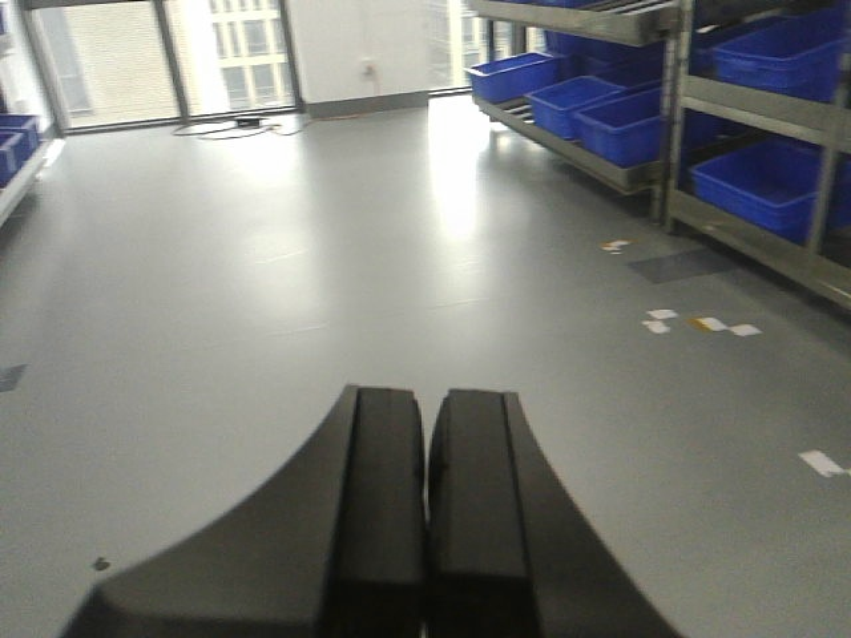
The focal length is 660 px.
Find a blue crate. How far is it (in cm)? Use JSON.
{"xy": [575, 89], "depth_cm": 331.1}
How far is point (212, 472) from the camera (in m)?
1.428
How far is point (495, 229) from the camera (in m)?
2.585
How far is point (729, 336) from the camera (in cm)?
176.9
